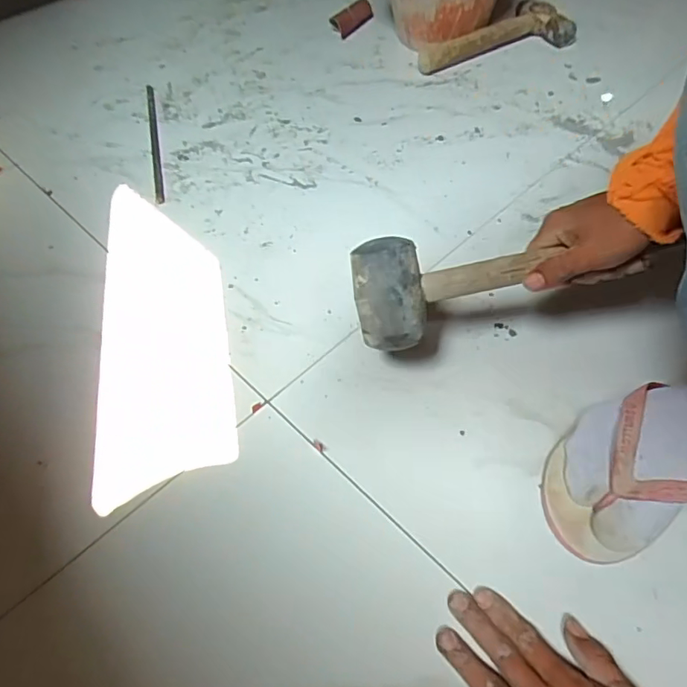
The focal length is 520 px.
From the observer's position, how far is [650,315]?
540 millimetres

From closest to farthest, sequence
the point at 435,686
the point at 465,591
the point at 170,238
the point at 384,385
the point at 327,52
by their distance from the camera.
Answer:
the point at 435,686 → the point at 465,591 → the point at 384,385 → the point at 170,238 → the point at 327,52

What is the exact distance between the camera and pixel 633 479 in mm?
397

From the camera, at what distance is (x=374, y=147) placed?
76.0 centimetres

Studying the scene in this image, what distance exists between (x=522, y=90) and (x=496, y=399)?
592 mm

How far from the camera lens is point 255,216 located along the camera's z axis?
26.64 inches

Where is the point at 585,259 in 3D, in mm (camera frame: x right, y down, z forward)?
(190, -66, 409)

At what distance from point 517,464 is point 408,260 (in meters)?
0.200

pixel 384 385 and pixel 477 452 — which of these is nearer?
pixel 477 452

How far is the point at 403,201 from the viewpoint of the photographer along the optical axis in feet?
2.243

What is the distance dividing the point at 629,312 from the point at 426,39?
655mm

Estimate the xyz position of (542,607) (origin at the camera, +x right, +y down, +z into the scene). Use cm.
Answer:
(14.8, 19.7, 38.9)

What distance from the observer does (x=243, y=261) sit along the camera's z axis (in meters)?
0.630

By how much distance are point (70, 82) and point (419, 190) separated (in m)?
0.723

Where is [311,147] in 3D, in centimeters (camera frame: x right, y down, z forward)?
(-4.8, -29.3, 78.1)

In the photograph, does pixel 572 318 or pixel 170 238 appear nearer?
pixel 572 318

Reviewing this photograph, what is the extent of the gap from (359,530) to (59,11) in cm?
132.3

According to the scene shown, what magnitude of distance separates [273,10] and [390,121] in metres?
0.550

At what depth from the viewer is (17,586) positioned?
1.367ft

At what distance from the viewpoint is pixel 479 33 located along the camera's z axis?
899mm

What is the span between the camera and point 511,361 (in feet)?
1.710

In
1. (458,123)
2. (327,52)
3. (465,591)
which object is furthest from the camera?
(327,52)

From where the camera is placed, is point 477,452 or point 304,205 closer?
point 477,452
